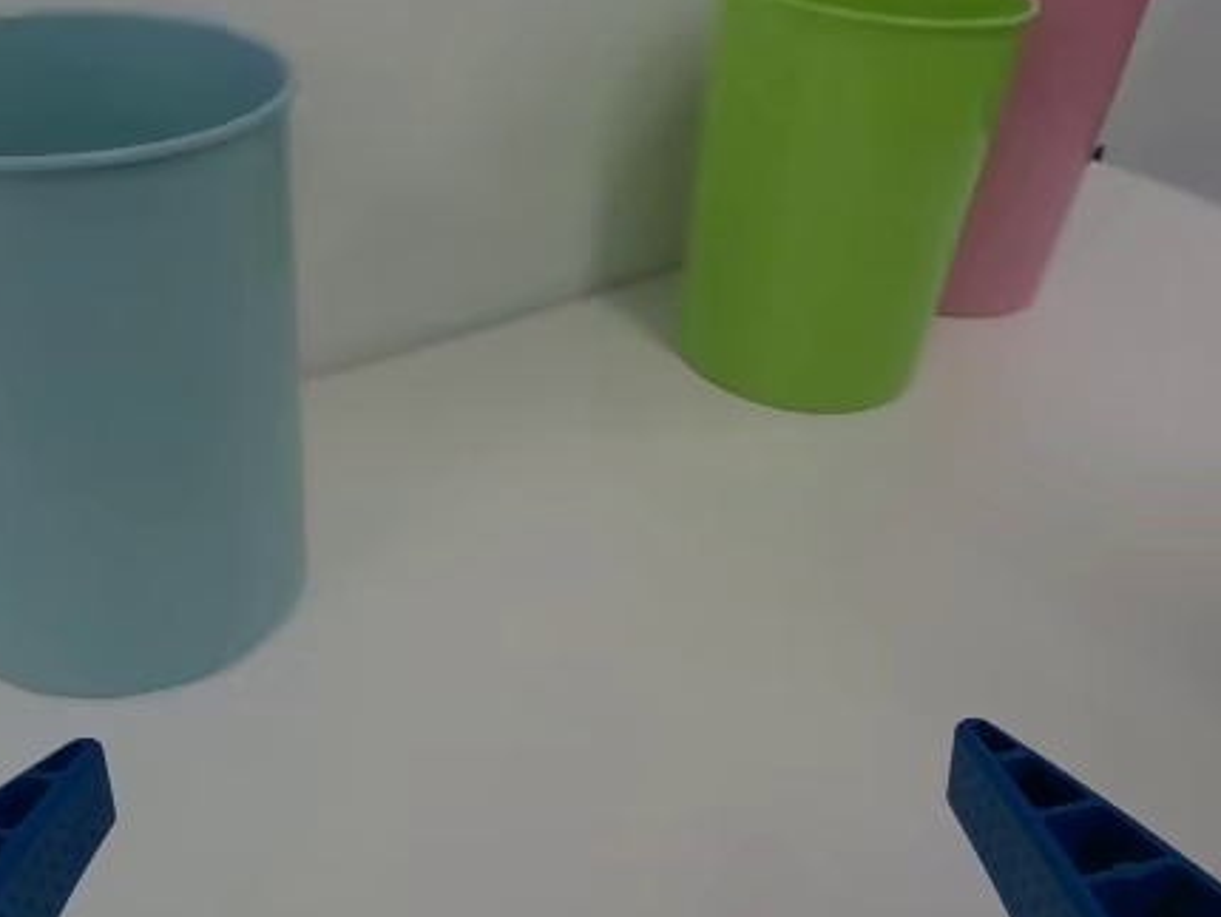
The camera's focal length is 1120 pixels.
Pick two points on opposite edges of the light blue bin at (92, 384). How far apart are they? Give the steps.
Physical size: about 26.5 cm
Opposite edges: (70, 14), (92, 698)
Size in pixels = sqrt((92 - 70)^2 + (698 - 14)^2) = 684 px
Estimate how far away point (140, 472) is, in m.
0.378
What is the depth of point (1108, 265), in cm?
83.8
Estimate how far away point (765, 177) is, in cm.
58.1
